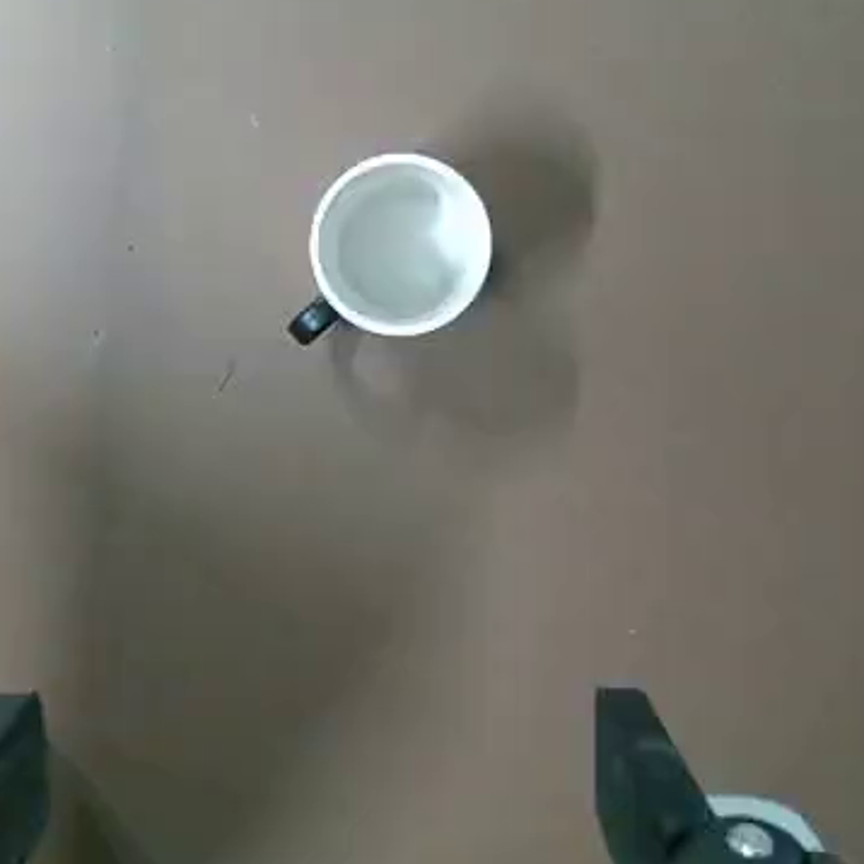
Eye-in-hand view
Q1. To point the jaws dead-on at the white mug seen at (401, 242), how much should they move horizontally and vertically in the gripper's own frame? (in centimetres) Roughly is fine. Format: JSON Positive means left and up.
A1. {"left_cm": -2, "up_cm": 9}

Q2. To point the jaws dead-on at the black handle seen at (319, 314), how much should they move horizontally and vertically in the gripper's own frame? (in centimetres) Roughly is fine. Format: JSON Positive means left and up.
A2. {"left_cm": 3, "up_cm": 4}

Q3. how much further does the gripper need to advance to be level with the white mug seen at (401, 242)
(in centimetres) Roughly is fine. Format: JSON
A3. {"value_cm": 43}

